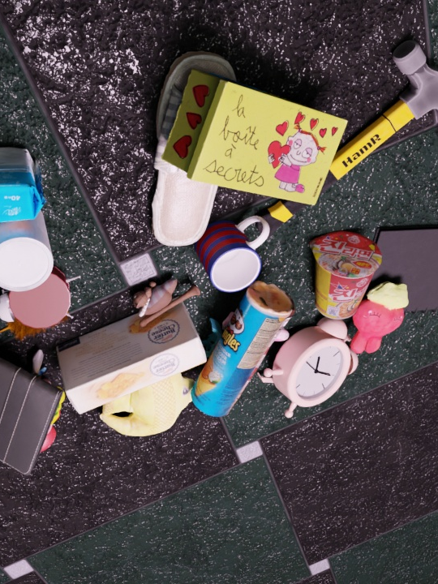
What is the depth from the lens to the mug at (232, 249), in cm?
105.6
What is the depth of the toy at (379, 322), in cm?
120.9
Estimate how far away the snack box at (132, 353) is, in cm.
110.7
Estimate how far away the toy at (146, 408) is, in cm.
119.7
